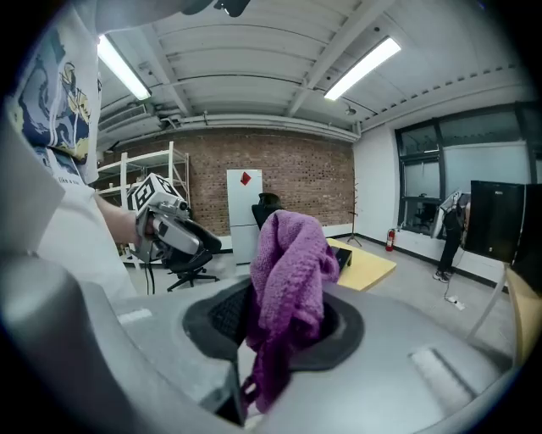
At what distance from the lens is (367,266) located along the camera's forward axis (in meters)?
0.572

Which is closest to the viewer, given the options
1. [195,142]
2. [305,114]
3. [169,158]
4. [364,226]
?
[169,158]

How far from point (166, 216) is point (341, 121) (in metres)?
3.570

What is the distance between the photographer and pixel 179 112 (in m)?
1.487

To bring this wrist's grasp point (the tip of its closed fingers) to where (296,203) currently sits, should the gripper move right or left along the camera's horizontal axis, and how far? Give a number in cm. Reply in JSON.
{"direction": "right", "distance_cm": 45.6}

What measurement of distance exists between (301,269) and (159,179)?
28.9 centimetres

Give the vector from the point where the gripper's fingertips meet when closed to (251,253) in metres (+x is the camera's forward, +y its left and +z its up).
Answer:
(1.773, 0.337, -0.540)

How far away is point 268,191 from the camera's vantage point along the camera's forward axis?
242.2 centimetres

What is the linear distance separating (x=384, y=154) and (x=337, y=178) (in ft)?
3.775

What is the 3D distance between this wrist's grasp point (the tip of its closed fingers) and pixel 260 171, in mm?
1800

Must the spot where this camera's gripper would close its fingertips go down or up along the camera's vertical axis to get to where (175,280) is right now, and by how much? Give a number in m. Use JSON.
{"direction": "down", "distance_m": 0.849}

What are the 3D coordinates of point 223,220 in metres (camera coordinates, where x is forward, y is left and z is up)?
(2.276, 0.933, -0.132)

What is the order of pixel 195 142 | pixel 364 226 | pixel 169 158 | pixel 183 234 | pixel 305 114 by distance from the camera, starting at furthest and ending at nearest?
pixel 364 226, pixel 305 114, pixel 195 142, pixel 169 158, pixel 183 234

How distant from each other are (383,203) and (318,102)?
2349mm

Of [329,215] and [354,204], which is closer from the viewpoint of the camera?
[354,204]

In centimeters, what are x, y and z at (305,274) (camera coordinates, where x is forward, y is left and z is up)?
(7.0, -1.8, -3.5)

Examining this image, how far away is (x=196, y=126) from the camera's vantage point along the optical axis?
174.3cm

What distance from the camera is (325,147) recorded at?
263.6cm

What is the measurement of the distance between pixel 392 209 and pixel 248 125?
314.6cm

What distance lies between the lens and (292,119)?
1989 millimetres

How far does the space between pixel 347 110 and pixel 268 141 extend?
4.935ft

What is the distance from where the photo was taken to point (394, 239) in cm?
189.0

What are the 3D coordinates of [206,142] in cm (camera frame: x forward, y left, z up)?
(201.2, 124.5, 128.5)

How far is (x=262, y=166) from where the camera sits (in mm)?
2337

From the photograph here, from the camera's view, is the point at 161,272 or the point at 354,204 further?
the point at 354,204

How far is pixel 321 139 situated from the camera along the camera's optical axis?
102.04 inches

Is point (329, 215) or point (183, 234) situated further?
point (329, 215)
